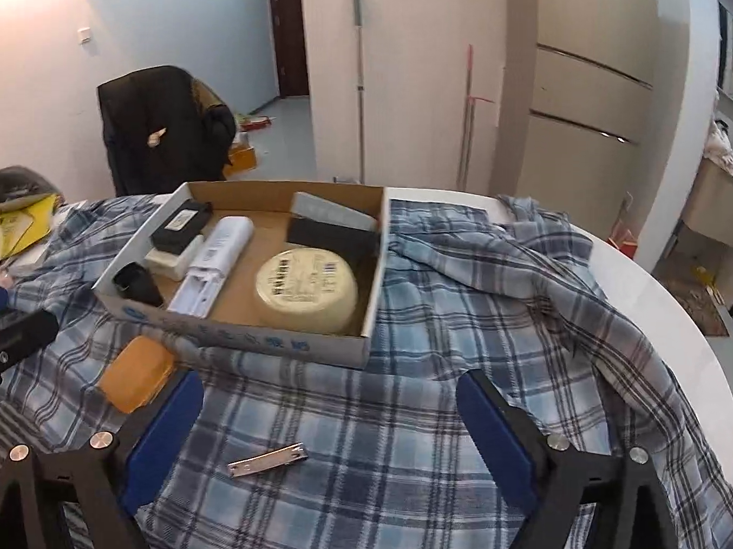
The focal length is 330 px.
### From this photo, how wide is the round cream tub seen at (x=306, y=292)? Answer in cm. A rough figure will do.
about 7 centimeters

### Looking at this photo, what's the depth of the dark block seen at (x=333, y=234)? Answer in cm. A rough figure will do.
about 24 centimeters

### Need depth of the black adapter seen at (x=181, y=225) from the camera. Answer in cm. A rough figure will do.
about 30 centimeters

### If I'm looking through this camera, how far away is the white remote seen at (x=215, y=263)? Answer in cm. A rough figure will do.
about 29 centimeters

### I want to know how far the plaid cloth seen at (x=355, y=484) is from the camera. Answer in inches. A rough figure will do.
about 6 inches

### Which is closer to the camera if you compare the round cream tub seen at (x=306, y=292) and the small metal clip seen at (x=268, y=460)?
the small metal clip

